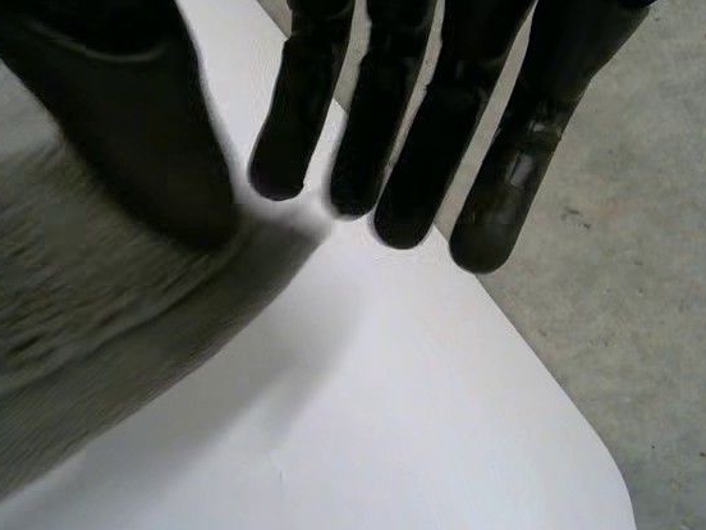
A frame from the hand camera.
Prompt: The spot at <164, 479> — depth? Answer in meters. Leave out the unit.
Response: 0.145

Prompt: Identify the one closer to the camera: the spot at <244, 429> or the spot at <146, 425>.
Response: spot at <146, 425>

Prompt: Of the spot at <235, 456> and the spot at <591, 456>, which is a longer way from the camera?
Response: spot at <591, 456>

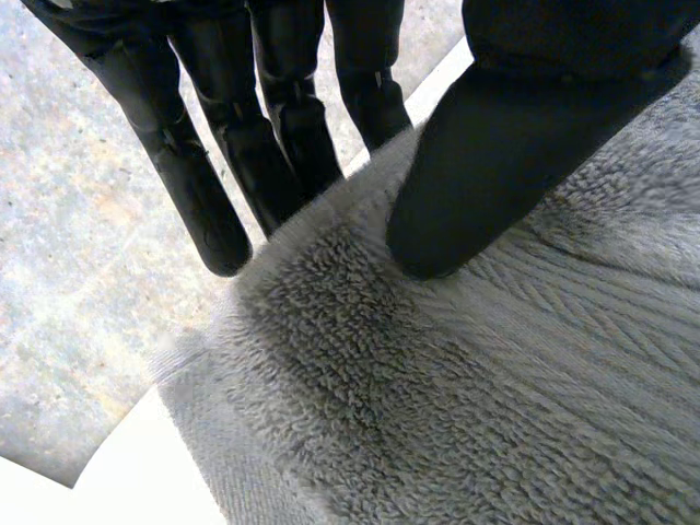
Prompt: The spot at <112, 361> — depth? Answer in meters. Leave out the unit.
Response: 0.455

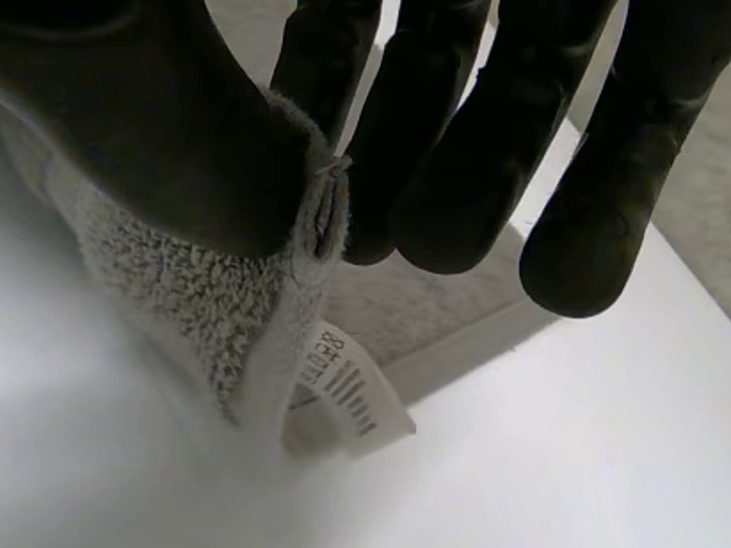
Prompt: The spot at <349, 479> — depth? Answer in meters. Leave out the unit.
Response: 0.246

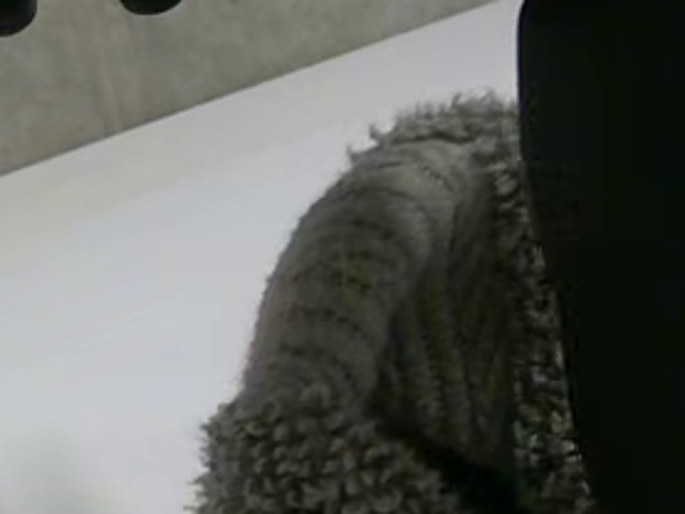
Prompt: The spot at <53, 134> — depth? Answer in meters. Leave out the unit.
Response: 0.710

